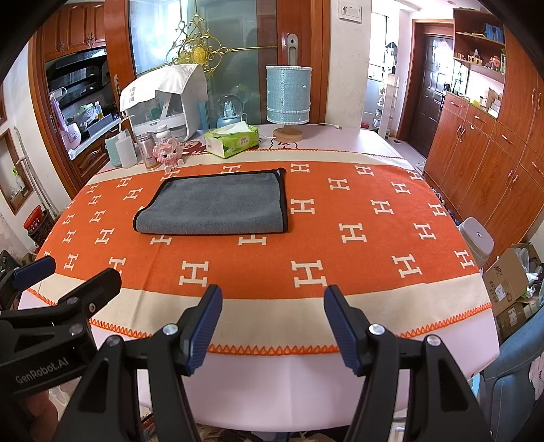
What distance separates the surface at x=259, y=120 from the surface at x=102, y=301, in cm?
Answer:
88.5 cm
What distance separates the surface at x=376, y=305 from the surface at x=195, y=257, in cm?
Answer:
28.9 cm
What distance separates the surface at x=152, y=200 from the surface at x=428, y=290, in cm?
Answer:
57.4 cm
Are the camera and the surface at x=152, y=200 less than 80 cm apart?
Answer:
Yes
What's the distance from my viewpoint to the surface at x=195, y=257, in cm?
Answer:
32.3 cm
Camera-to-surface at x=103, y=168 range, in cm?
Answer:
61.6 cm
